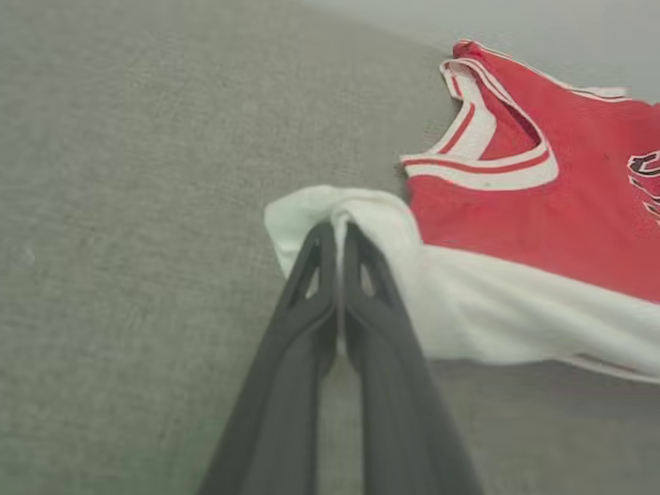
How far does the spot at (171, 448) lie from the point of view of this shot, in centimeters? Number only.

13.6

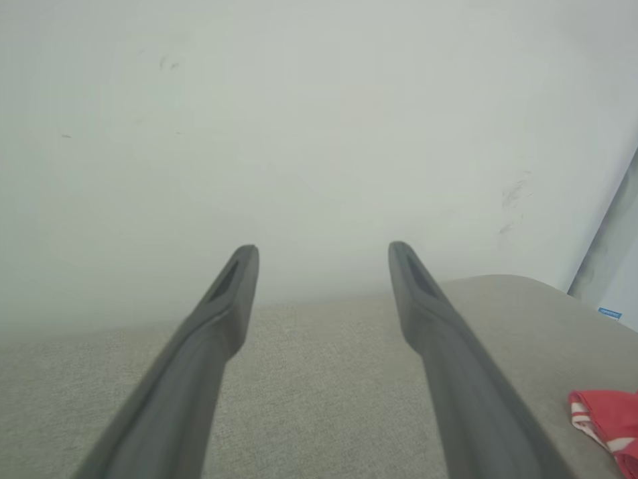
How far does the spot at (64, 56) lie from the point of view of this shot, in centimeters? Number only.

35.2

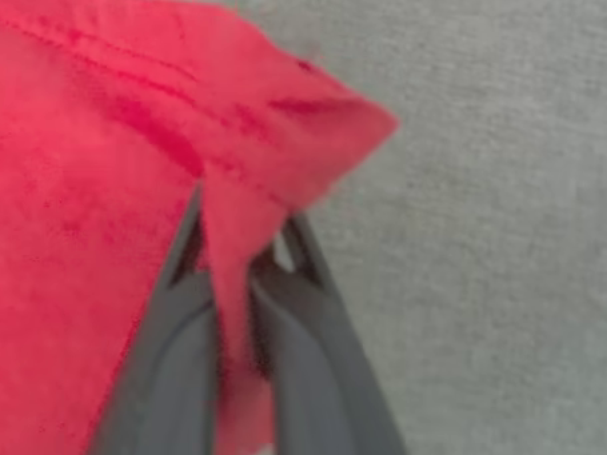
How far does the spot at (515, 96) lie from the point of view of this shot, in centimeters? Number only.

20.0

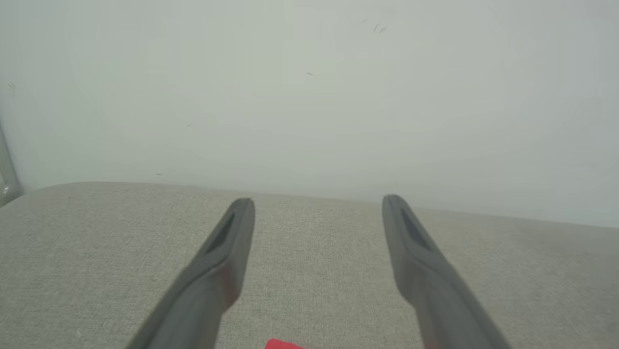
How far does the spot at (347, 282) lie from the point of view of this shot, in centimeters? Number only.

33.1

